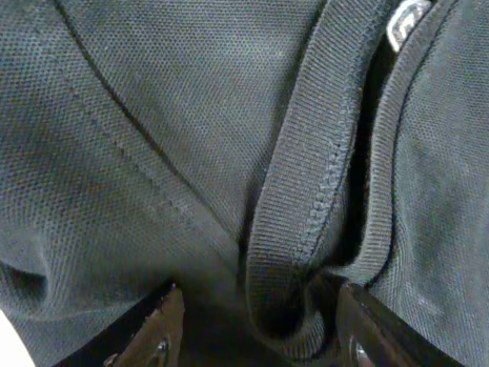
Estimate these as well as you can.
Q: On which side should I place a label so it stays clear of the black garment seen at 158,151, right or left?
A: right
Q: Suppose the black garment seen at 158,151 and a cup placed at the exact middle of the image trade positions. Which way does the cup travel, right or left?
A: left
